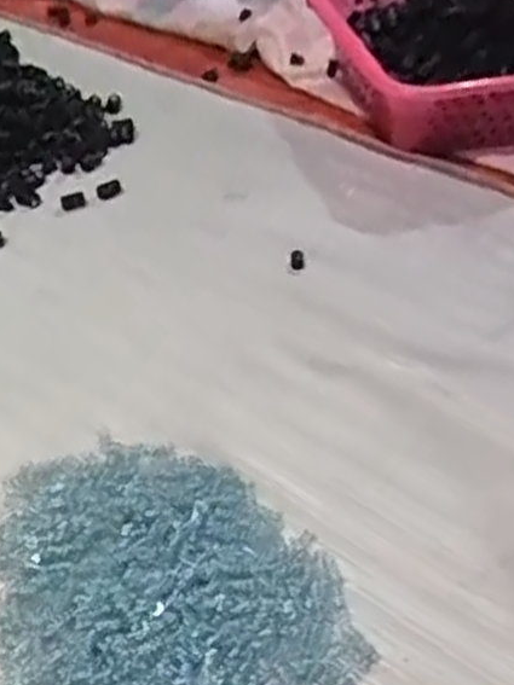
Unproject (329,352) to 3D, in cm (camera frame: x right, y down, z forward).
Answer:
(4.5, 0.7, 58.1)

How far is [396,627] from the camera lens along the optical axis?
17.27 inches

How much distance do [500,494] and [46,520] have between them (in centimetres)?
24.6

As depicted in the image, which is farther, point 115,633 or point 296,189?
point 296,189

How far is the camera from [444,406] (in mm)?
545

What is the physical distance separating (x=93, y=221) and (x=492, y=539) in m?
0.379

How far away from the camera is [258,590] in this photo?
1.435ft

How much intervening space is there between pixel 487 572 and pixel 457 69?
16.27 inches

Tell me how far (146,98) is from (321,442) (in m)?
0.411

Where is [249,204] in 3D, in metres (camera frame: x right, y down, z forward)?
(-0.007, -0.102, 0.684)

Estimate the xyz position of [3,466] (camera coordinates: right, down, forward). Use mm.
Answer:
(-147, 72, 500)

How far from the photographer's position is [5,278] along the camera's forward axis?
25.02 inches

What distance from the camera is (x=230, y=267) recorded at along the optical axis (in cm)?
64.4

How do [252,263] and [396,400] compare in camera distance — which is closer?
[396,400]

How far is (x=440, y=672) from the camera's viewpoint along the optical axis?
42.2 centimetres

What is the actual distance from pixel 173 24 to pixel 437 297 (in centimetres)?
44.3

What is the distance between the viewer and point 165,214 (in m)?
0.690

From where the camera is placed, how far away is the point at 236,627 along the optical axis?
0.419 m

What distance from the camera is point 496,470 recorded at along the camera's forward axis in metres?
0.509

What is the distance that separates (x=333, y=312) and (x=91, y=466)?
21.1 cm

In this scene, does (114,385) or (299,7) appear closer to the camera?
(114,385)

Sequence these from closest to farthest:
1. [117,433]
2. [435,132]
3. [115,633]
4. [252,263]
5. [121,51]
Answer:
[115,633] < [117,433] < [252,263] < [435,132] < [121,51]

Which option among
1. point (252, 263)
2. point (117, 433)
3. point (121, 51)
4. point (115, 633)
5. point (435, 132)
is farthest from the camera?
point (121, 51)
